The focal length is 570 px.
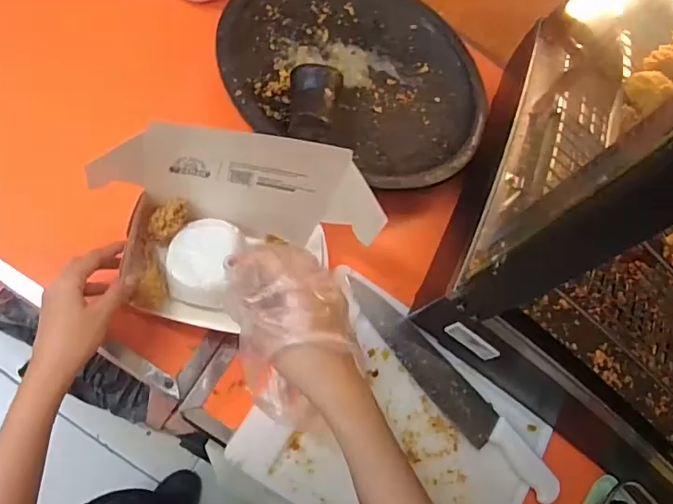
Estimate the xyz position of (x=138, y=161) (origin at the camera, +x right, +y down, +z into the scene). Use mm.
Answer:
(-180, -85, 500)

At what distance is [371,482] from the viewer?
1.258 ft

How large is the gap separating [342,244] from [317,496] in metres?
0.277

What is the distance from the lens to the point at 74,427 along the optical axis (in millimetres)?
1220

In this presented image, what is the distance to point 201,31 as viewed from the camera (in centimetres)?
72.3

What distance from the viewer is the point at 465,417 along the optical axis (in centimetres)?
62.0

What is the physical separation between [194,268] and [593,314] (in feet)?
1.440

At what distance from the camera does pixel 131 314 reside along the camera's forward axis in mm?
525

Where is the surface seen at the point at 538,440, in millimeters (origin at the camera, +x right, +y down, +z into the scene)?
(265, 219, 649)

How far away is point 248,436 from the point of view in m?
0.540

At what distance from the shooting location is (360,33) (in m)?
0.747

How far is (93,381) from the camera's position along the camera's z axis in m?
1.144

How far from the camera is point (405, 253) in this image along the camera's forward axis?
66.8 cm

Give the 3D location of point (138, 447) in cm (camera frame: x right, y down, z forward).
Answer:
(-46.8, 48.3, 127.7)
